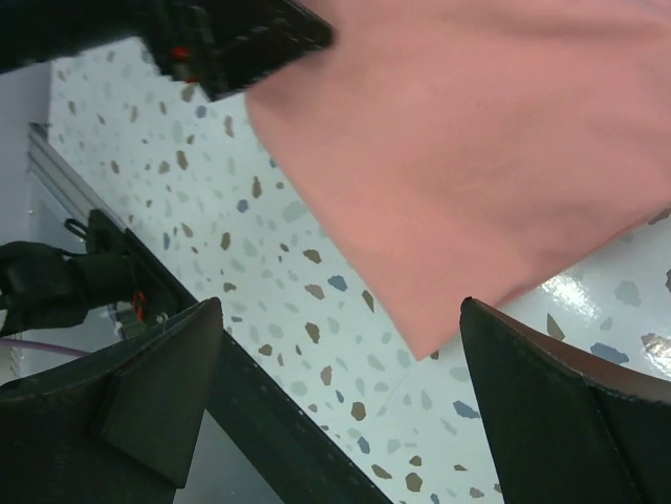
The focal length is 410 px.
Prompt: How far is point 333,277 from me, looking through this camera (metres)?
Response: 0.338 m or so.

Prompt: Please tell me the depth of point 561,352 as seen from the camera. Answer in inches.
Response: Roughly 3.7 in from the viewpoint.

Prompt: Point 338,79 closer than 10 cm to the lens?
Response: No

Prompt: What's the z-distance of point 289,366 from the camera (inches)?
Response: 15.3 in.

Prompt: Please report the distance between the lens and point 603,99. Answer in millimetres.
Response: The camera is 187 mm from point 603,99.

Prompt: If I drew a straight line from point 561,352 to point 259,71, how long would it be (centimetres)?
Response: About 20.7 cm apart.

